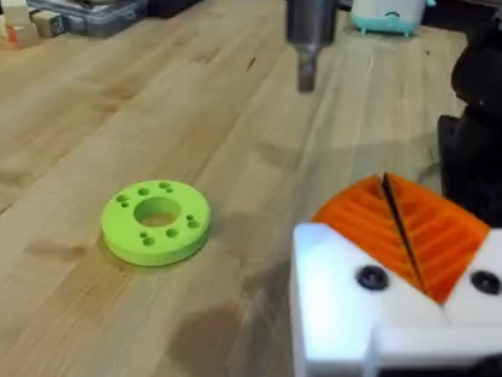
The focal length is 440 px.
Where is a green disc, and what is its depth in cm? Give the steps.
Position in the image: (155, 216)
Edges: (101, 223), (208, 223)
Apparent span = 208 - 101 = 107 px
Physical span: about 8.5 cm
Distance from the camera = focal length * physical span / apparent span = 440 * 8.5 / 107 = 35.0 cm
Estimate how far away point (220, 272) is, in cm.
34.7
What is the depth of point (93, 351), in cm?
28.5
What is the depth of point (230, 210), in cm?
40.5
